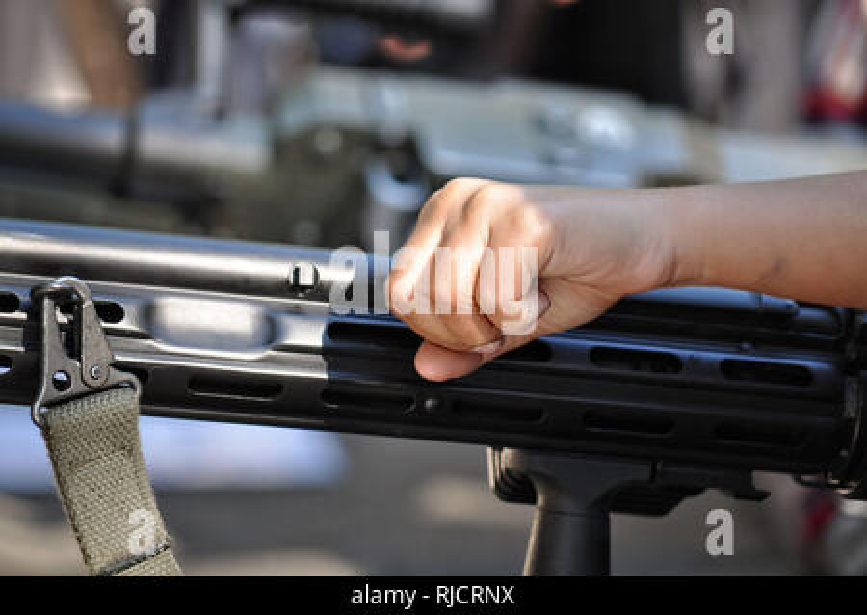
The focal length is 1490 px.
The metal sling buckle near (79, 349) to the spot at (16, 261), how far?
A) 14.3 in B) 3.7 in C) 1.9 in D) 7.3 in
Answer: C)
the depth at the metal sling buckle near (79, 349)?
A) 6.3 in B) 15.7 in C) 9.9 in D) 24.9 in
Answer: D)
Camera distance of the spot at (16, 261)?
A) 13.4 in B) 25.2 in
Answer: B)
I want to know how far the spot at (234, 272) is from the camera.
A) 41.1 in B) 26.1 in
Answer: B)
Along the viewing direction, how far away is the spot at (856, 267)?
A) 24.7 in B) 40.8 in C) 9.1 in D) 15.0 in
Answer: A)
